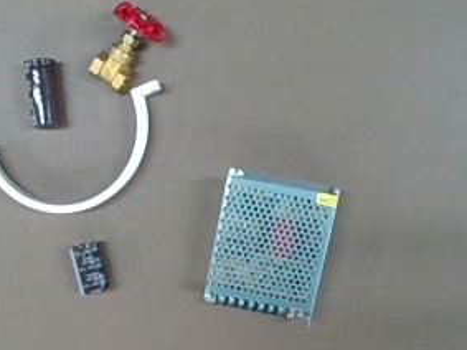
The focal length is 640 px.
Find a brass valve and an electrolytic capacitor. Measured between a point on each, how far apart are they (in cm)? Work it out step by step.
Brass valve: pixel (113, 66), depth ≈ 58.3 cm
Electrolytic capacitor: pixel (43, 71), depth ≈ 58.9 cm
Offset in the image plane ≈ 6.4 cm
Depth offset = 58.9 - 58.3 = 0.6 cm
Straight-line distance = √(offset in the image plane² + depth offset²) = √(6.4² + 0.6²) = 6.4 cm
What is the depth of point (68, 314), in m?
0.64
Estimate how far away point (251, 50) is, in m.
0.59
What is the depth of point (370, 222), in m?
0.61
